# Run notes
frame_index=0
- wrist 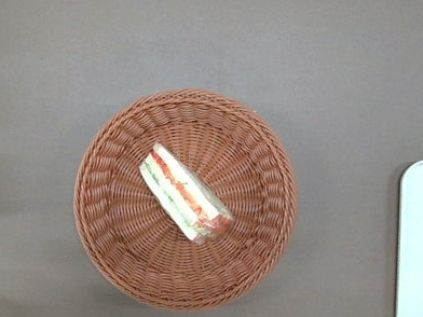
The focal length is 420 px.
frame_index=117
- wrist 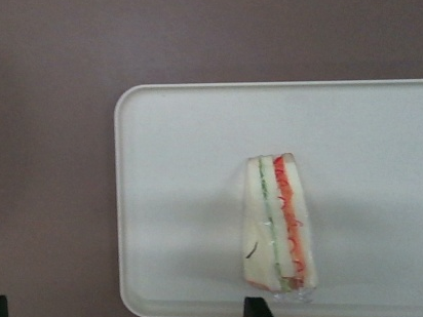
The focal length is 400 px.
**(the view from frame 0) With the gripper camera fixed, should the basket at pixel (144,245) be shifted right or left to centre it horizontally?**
Right

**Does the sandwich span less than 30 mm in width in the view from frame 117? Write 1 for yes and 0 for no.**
0

